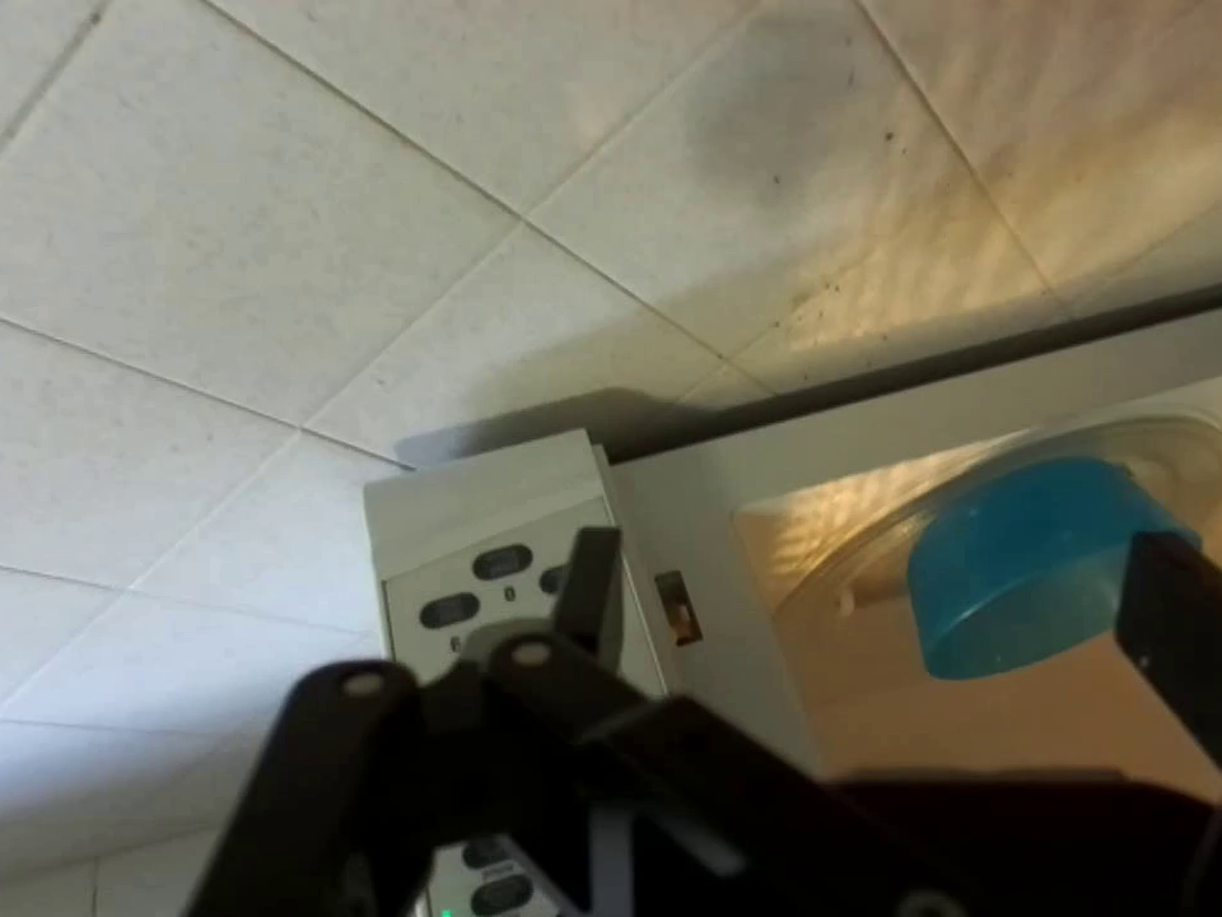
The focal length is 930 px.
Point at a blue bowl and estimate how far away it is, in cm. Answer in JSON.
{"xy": [1016, 561], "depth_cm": 33.9}
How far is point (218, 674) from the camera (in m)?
0.41
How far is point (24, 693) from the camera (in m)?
0.38
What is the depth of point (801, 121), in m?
0.27
